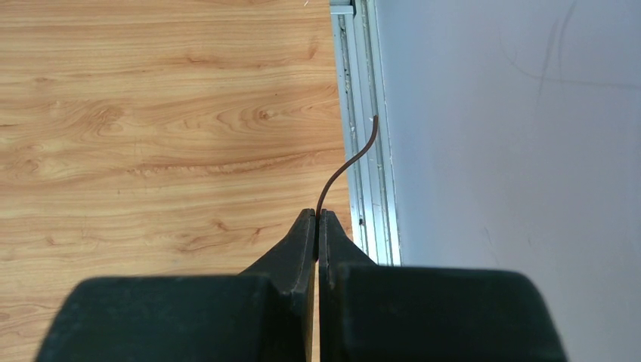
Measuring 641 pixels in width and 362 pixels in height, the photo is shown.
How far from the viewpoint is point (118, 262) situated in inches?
12.66

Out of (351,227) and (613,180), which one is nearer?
(613,180)

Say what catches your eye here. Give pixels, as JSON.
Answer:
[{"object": "curved stub", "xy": [349, 164]}]

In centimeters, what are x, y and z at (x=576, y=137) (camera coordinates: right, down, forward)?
(13.1, -2.1, 16.1)

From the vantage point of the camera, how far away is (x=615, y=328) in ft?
0.50

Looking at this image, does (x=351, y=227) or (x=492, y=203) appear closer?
(x=492, y=203)

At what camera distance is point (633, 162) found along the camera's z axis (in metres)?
0.14

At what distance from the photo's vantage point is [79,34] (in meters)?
0.32

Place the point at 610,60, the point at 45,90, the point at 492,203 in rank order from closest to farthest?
the point at 610,60
the point at 492,203
the point at 45,90

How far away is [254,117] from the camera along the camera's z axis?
34.5 centimetres

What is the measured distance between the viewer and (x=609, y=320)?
156 mm

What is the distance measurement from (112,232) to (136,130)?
0.347 feet

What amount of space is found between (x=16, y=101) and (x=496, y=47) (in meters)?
0.42

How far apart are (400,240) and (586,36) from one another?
27.7 cm

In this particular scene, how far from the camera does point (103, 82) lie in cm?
32.4

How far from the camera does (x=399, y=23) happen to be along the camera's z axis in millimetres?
337

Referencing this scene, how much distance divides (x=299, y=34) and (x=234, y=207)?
201 mm

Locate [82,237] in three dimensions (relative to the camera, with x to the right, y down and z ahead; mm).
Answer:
(-232, 57, 317)
